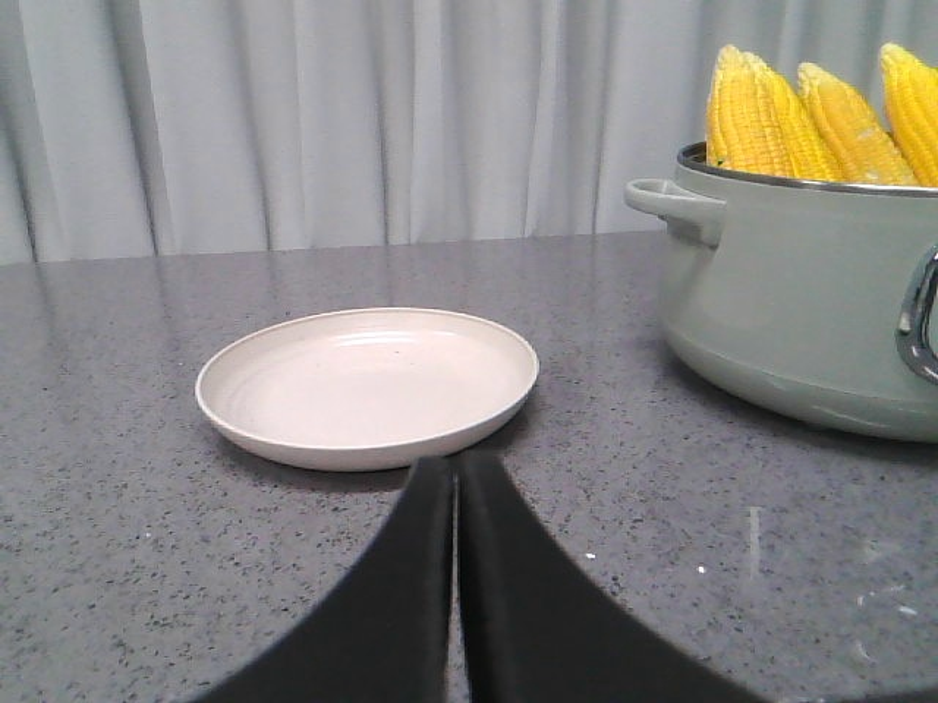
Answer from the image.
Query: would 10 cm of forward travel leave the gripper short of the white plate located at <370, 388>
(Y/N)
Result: Y
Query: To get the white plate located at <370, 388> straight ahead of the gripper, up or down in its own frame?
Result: Down
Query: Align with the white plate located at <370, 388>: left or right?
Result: Left
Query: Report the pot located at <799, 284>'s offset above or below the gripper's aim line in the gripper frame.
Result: 4.3 cm down
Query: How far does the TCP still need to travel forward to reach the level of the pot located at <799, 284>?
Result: Roughly 23.7 cm
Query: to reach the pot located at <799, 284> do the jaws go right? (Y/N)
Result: Y
